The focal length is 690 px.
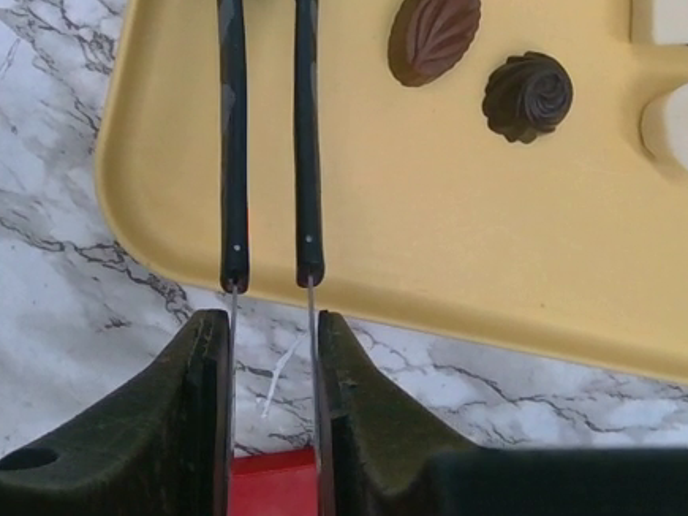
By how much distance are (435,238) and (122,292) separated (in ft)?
0.347

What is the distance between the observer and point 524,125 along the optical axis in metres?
0.226

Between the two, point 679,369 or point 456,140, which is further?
point 679,369

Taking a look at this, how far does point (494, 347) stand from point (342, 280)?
0.064 meters

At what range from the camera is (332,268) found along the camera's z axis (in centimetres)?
23.0

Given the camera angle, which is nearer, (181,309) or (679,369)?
(181,309)

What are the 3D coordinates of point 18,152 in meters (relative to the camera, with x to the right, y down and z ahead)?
(-0.099, -0.032, 0.200)

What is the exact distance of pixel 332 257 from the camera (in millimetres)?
229

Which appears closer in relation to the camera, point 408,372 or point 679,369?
point 408,372

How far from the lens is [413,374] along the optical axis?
248 mm

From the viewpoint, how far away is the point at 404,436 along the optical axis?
80 millimetres

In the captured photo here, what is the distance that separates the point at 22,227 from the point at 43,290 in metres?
0.021

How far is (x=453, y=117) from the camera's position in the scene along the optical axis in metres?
0.231

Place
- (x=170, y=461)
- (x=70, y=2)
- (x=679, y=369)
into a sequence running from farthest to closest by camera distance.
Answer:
(x=679, y=369), (x=70, y=2), (x=170, y=461)

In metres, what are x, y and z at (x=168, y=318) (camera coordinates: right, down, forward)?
(-0.058, 0.020, 0.222)

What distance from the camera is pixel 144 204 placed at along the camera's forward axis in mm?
209

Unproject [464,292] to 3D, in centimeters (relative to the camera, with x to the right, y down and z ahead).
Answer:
(4.2, 1.2, 24.4)

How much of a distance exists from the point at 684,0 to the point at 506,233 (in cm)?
9.3

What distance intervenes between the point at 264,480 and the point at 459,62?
156mm

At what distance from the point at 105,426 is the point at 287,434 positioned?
0.537 ft

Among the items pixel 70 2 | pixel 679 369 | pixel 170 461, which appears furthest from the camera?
pixel 679 369

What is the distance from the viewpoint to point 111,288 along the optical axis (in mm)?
215

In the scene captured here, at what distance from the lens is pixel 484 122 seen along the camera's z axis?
23.4cm
